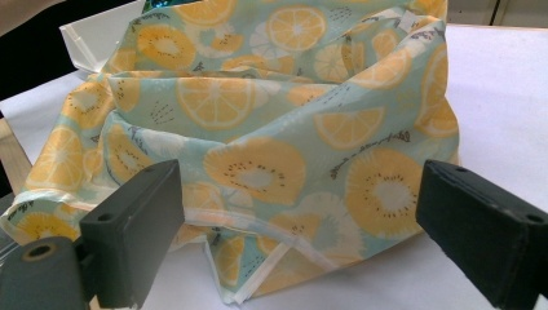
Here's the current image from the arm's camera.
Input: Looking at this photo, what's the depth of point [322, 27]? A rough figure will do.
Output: ~231mm.
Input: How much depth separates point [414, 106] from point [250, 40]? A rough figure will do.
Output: ~107mm.
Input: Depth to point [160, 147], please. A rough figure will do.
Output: ~146mm.
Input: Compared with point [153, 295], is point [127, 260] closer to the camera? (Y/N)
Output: Y.
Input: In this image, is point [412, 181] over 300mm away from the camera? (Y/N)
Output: N.
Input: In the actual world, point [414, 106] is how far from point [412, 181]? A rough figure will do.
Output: ~37mm.
